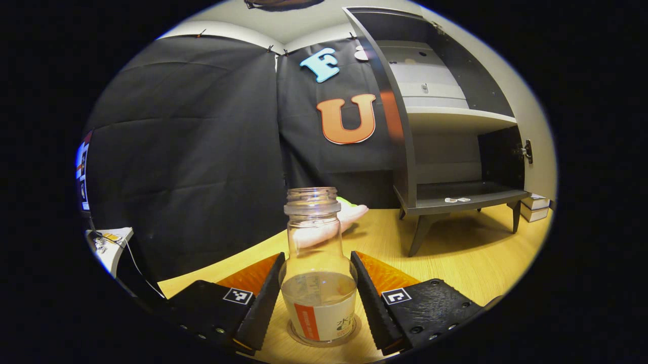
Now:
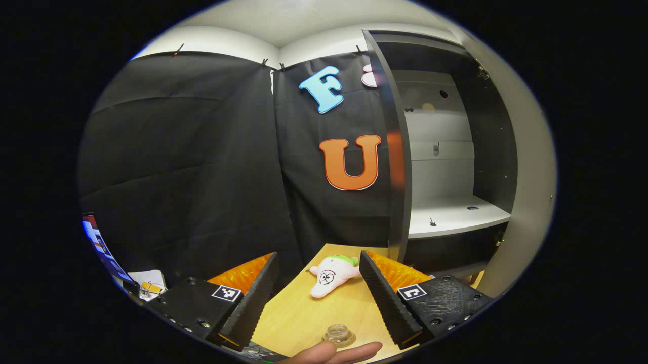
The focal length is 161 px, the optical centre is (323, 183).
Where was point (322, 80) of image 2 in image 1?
[320, 58]
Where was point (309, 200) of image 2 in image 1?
[304, 159]
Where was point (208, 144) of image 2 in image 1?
[213, 102]
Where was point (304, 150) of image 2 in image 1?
[302, 112]
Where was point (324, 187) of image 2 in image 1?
[320, 144]
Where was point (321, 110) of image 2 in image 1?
[319, 80]
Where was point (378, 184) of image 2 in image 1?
[376, 137]
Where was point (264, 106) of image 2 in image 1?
[267, 79]
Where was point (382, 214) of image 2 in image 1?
[382, 167]
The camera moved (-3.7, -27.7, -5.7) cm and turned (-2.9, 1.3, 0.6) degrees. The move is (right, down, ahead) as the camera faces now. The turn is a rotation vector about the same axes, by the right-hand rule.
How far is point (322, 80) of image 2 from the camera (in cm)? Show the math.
Same point in image 1: (320, 58)
Lens distortion: too large to triangulate
Depth by eye ≈ 74.4 cm
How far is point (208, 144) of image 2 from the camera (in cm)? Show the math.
Same point in image 1: (213, 102)
Lens distortion: too large to triangulate
Depth by eye ≈ 57.8 cm
